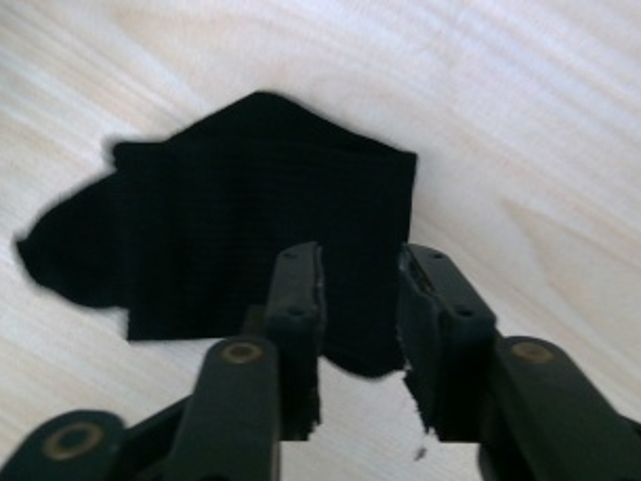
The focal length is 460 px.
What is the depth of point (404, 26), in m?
0.16
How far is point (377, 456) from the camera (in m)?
0.19
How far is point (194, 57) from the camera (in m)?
0.17
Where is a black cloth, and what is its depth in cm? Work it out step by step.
Location: (160, 244)
Edges: (204, 338), (241, 99)
Size in pixels = √((241 − 204)² + (338 − 99)²) = 242 px
Real size ≈ 9.3 cm
Distance = focal length × real size / size in pixels = 460 × 9.3 / 242 = 17.7 cm
